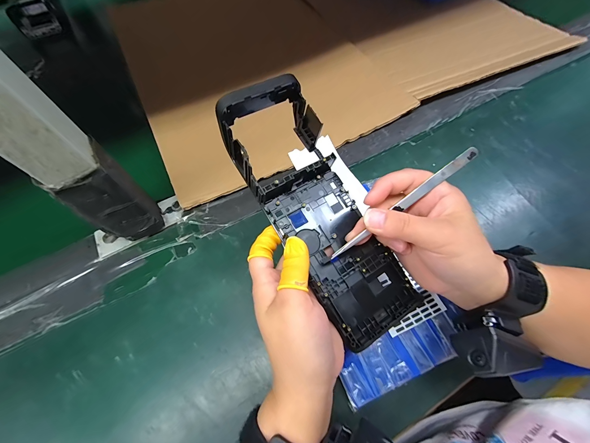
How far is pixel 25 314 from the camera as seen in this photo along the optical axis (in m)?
0.282

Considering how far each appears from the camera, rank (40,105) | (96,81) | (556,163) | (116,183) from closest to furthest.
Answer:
(40,105) < (116,183) < (556,163) < (96,81)

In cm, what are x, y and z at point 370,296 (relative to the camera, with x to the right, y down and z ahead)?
(6.2, 6.2, 21.2)

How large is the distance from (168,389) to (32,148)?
0.231 meters

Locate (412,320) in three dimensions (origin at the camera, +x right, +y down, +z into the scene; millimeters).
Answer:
(119, 100, 259)

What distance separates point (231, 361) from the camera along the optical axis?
0.842 ft

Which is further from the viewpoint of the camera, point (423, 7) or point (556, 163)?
point (423, 7)

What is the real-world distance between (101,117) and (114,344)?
0.694m

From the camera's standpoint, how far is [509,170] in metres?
0.353

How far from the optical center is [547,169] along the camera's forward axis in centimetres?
35.2

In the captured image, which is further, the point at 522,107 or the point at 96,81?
the point at 96,81

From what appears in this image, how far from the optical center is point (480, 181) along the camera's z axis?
350 mm

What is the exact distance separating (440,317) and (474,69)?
42.4cm

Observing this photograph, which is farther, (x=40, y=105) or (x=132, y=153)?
(x=132, y=153)

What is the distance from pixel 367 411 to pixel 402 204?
19.9 cm

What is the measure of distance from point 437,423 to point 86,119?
957 millimetres

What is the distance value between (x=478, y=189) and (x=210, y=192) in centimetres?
35.8

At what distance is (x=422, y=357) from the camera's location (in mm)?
245

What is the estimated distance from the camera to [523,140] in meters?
0.378

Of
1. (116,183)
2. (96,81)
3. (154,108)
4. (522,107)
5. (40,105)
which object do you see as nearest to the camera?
(40,105)

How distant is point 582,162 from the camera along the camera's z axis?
358 mm

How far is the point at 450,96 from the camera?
0.415 m

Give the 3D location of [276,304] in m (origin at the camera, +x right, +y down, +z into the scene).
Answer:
(-0.012, 0.054, 0.167)
